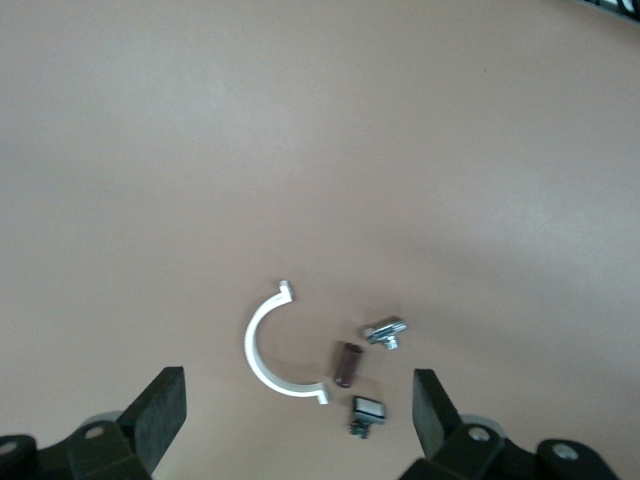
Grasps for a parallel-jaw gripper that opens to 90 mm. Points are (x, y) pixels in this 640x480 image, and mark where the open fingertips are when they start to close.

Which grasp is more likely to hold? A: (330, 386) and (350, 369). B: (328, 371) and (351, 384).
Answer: B

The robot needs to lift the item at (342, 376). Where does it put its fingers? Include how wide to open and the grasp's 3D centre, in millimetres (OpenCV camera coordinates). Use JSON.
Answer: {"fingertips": [[332, 357], [361, 367]], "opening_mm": 47, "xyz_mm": [37, 181, 593]}

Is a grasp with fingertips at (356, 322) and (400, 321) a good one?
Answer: No

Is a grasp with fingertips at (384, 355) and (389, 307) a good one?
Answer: Yes

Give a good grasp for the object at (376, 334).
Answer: [[381, 317], [392, 351]]

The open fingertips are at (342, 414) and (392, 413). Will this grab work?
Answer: Yes

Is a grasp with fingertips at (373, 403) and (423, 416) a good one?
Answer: No

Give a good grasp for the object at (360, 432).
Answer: [[345, 414], [387, 418]]

